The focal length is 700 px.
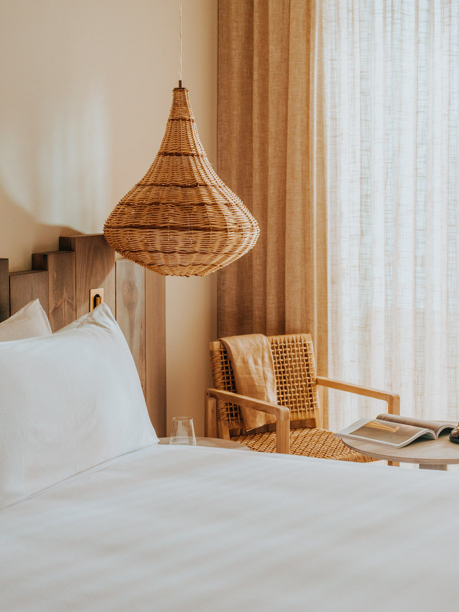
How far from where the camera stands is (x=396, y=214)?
2944mm

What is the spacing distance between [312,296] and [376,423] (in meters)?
0.82

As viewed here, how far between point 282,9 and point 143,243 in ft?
4.85

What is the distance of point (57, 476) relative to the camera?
153 cm

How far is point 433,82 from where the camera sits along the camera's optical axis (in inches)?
112

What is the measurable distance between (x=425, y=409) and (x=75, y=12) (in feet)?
6.70

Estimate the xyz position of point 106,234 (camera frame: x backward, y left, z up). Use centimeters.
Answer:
(-235, 41, 24)

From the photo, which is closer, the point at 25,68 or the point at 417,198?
the point at 25,68

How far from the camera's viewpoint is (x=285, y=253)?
3.16 meters

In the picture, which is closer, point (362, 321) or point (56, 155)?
point (56, 155)

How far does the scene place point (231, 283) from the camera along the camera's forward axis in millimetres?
3317

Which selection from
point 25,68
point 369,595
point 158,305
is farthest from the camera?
point 158,305

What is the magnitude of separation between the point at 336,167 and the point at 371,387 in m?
0.97

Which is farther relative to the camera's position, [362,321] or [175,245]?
[362,321]

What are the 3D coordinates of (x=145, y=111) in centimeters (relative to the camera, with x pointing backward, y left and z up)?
(-280, 33, 78)

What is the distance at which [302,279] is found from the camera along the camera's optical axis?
314cm

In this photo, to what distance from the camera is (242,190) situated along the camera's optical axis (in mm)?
3280

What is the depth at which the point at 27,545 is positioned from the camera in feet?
4.09

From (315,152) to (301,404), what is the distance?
1105 mm

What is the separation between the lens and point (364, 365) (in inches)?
120

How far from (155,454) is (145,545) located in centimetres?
53

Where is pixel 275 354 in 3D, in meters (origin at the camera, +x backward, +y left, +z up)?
(-3.00, -0.20, -0.21)

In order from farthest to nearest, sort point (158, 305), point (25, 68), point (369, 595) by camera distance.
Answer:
point (158, 305)
point (25, 68)
point (369, 595)
